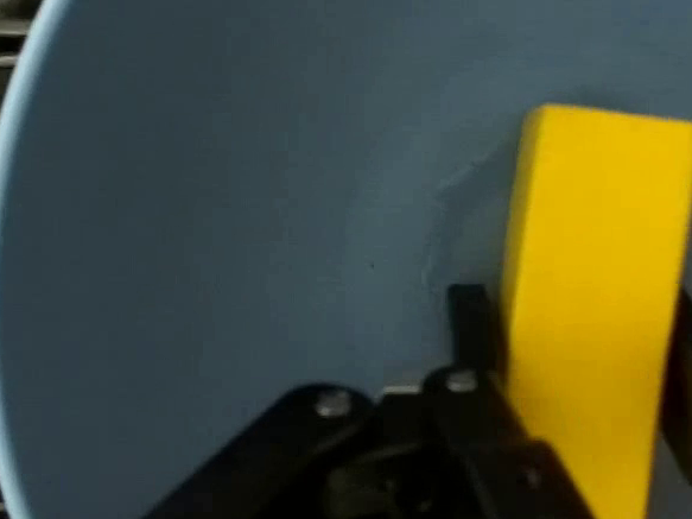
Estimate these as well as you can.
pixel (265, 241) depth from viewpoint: 17.0 cm
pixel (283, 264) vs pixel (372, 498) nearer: pixel (372, 498)
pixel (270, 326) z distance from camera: 17.4 cm
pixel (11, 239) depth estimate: 12.7 cm
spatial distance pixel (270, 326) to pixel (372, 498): 6.1 cm
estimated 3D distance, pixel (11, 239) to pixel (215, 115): 4.0 cm
